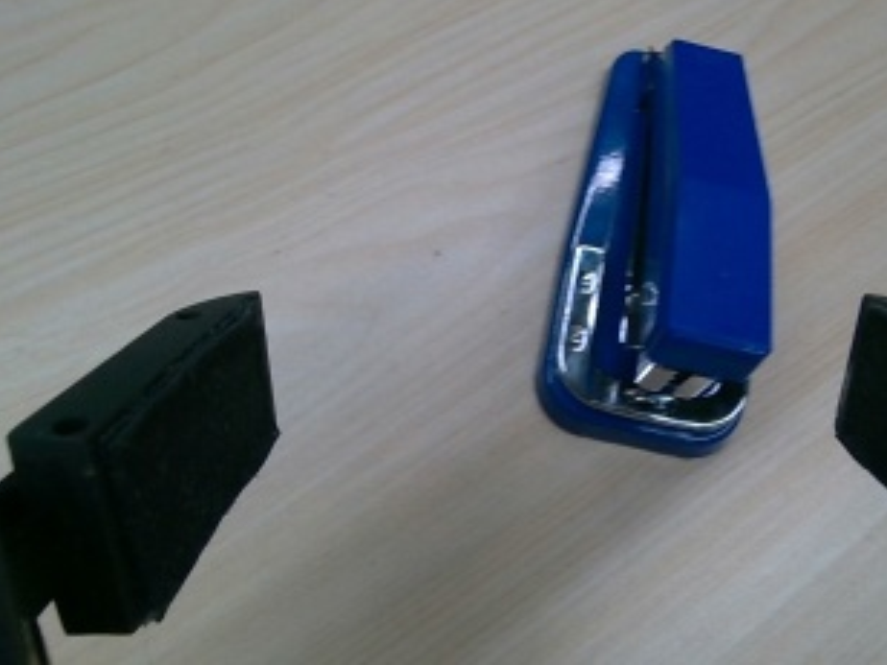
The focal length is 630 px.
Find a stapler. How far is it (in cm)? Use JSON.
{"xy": [658, 335], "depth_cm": 13.0}
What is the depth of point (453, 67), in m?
0.221
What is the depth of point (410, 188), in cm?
20.0
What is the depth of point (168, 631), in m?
0.146
